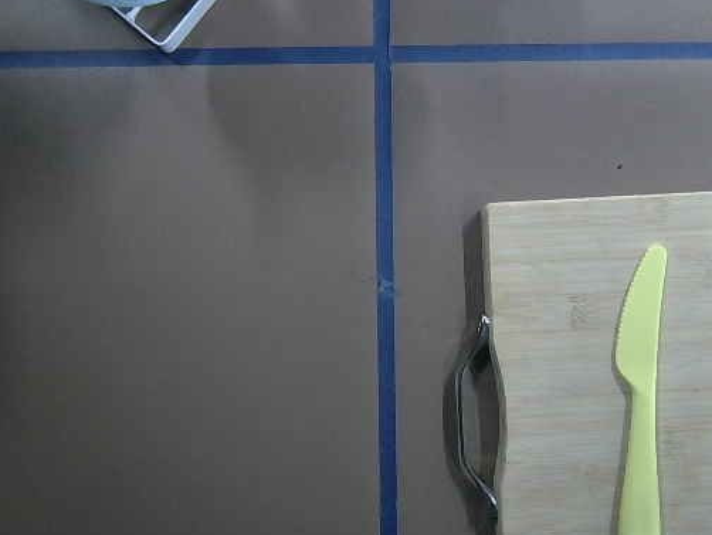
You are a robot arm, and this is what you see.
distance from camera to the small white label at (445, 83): no small white label in this image
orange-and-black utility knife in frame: no
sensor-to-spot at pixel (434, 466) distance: 37.1 cm
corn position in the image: not in the image
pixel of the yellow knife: (641, 406)
